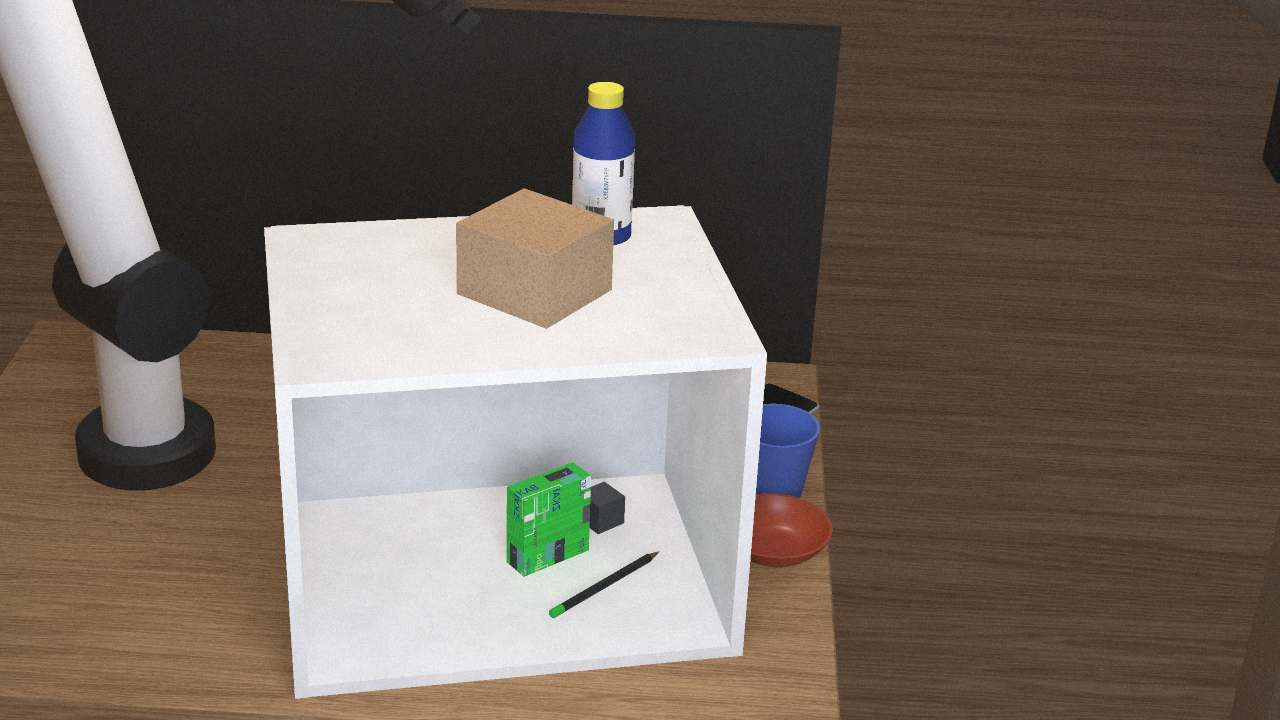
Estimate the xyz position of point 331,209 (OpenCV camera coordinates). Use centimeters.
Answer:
(-37.5, -18.3, 233.2)

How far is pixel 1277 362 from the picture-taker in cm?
405.6

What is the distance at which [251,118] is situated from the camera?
2279mm

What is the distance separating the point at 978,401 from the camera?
12.684 feet

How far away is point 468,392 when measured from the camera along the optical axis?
1.818 m

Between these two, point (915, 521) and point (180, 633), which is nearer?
point (180, 633)

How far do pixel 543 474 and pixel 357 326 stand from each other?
277mm

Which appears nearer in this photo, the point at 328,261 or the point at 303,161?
the point at 328,261

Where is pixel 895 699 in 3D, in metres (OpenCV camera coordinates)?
(0.405, 0.538, 3.041)

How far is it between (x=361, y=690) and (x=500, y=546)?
0.227 meters

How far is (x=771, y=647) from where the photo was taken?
1691 millimetres

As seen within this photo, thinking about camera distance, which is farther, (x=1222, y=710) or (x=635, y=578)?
(x=1222, y=710)

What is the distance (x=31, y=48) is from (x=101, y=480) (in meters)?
0.452

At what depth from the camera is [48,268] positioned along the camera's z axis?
4215mm

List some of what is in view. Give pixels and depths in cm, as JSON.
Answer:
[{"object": "box", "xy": [548, 518], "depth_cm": 173.5}, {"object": "cube", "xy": [606, 508], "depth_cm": 180.3}]

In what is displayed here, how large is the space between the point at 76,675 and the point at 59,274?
40.7cm

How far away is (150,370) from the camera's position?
1.835 m

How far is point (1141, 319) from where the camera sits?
13.789ft
